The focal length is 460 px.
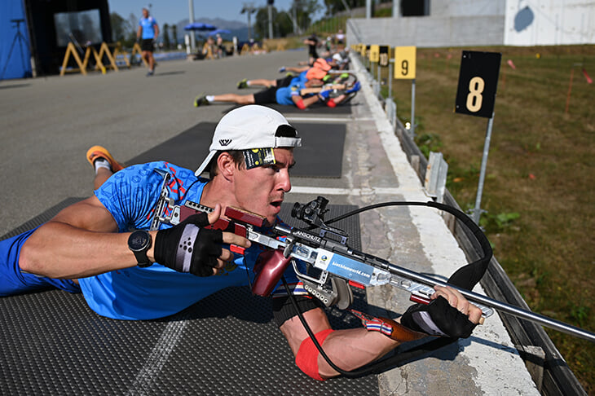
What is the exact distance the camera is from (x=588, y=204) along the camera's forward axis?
21.3 ft

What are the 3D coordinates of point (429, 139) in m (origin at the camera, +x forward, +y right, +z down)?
(9.95, 2.89, -1.27)

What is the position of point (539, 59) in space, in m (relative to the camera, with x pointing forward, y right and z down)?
(30.86, 16.38, -9.39)

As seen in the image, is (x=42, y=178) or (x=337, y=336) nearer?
(x=337, y=336)

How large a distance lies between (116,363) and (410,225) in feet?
8.72

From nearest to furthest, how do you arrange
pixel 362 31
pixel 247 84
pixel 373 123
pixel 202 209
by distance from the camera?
pixel 202 209 < pixel 373 123 < pixel 247 84 < pixel 362 31

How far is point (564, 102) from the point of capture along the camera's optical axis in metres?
14.0

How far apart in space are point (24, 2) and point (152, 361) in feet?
71.7

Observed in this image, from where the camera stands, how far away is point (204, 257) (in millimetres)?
1814

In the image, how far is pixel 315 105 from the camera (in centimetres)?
1099

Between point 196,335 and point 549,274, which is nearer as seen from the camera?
point 196,335

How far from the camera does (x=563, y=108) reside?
43.1ft

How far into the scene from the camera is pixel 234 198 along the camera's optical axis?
7.59ft

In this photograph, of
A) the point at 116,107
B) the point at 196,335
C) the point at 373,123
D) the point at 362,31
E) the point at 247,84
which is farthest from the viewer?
the point at 362,31

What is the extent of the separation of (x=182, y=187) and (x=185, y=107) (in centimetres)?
898

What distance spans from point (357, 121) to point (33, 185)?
598 cm

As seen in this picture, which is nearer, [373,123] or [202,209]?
[202,209]

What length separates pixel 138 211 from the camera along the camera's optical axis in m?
2.36

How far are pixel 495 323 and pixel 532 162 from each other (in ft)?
22.4

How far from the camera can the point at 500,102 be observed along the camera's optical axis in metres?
14.8

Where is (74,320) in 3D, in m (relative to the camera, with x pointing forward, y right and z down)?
(2.79, -1.36, 0.75)

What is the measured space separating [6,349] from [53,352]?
10.8 inches

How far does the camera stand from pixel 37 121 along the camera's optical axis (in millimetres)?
9453
